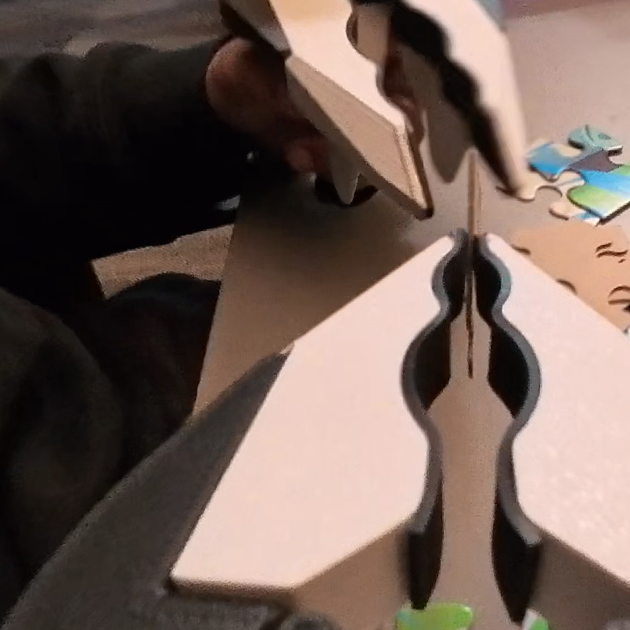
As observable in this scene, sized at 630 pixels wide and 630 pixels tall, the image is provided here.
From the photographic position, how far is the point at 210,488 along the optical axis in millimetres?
80

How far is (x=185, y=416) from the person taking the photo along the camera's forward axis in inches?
13.87

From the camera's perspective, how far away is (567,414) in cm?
7.9

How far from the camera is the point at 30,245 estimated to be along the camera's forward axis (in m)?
0.395

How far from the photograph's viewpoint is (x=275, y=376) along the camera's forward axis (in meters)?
0.095

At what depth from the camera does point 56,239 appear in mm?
392
